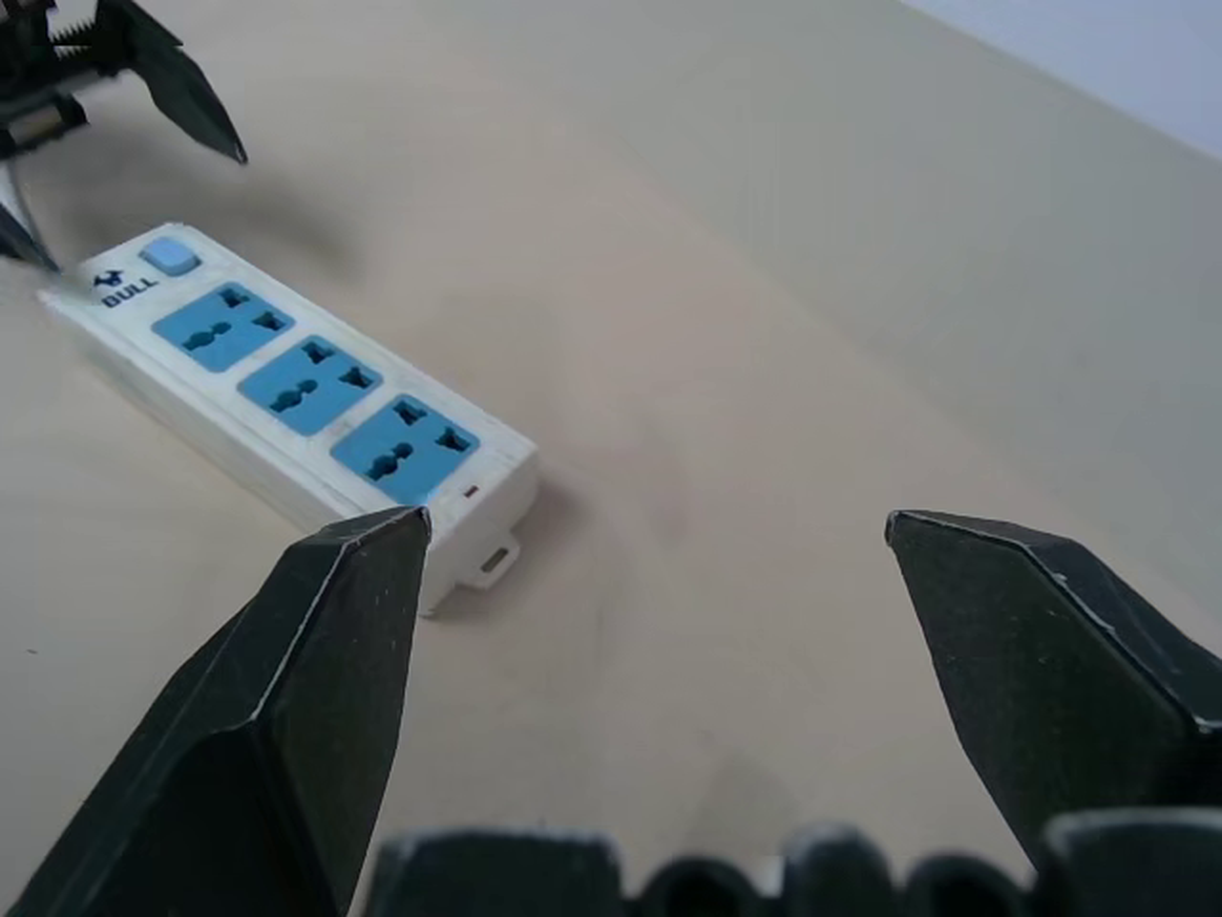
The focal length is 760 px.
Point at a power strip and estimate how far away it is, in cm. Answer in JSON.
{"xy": [325, 421], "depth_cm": 23.8}
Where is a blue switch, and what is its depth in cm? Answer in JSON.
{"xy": [163, 253], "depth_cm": 27.1}
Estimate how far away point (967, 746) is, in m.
0.085
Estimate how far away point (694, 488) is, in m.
0.280
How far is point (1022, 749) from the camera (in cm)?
7.4
